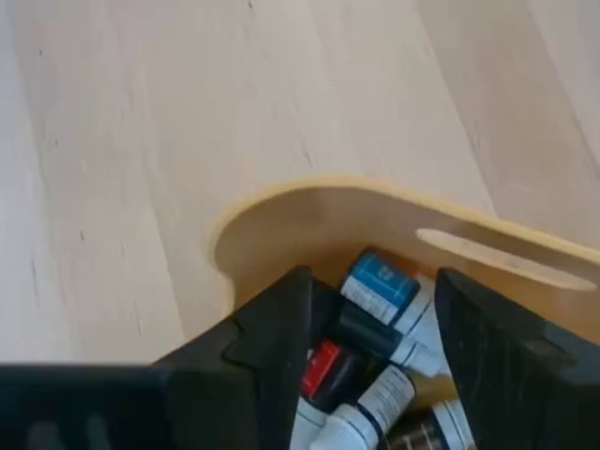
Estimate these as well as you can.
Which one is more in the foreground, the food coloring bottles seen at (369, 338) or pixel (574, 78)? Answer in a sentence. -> It's the food coloring bottles seen at (369, 338).
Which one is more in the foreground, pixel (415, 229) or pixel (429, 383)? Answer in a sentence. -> It's pixel (415, 229).
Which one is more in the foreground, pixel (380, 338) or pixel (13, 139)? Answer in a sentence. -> It's pixel (380, 338).
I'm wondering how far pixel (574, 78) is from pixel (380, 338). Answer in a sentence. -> The distance is about 14.7 cm.
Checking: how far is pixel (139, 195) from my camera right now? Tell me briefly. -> Maybe 18.9 cm.
